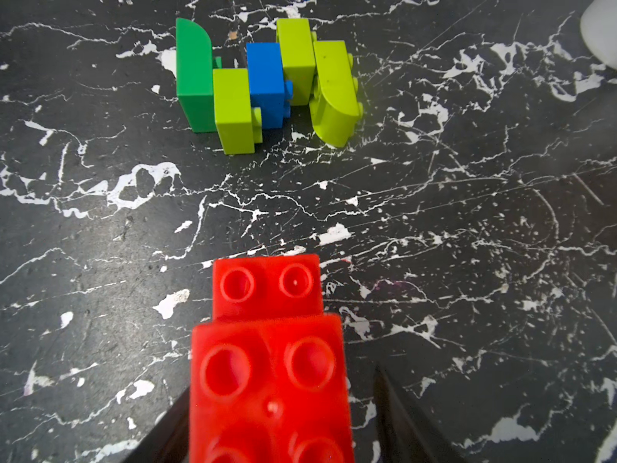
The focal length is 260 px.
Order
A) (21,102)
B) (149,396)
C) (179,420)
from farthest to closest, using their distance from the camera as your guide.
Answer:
(21,102), (149,396), (179,420)

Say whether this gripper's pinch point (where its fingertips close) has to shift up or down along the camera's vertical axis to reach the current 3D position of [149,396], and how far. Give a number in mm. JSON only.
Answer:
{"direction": "down", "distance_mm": 28}

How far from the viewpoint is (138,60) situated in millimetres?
171

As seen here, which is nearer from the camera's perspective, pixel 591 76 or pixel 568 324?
pixel 568 324

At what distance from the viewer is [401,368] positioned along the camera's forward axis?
150mm

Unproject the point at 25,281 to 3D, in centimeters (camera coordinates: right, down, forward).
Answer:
(-15.3, 2.5, 13.2)

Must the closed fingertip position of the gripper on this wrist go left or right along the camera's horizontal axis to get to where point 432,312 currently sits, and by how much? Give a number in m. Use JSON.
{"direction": "right", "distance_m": 0.079}

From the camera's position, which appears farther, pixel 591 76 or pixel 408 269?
pixel 591 76

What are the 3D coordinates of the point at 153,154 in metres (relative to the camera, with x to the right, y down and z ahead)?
(-0.097, -0.045, 0.158)

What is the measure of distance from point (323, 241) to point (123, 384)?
0.129 metres

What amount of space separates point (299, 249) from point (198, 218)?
63 mm

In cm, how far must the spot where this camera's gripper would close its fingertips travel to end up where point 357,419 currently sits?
7.0

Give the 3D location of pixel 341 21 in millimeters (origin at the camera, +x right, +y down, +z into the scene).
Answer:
(24, -149, 202)

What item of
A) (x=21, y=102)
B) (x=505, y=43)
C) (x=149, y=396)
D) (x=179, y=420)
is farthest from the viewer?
(x=505, y=43)

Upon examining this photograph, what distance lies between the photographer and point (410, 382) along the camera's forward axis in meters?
0.149

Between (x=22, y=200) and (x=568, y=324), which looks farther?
(x=568, y=324)

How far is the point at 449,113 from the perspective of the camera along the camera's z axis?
19.6 cm

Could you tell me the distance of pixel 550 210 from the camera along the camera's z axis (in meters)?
0.189

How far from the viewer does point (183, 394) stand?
0.252ft

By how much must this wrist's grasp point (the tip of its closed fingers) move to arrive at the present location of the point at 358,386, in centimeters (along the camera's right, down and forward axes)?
(3.1, 2.8, 5.0)

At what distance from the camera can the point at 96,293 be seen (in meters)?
0.136

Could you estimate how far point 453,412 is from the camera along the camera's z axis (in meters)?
0.149

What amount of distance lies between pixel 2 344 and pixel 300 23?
229mm

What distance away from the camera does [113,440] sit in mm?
123

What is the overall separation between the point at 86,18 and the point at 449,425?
33.3 cm

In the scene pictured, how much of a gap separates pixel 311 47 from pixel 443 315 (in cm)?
16.7

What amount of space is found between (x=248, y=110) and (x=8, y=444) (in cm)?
19.3
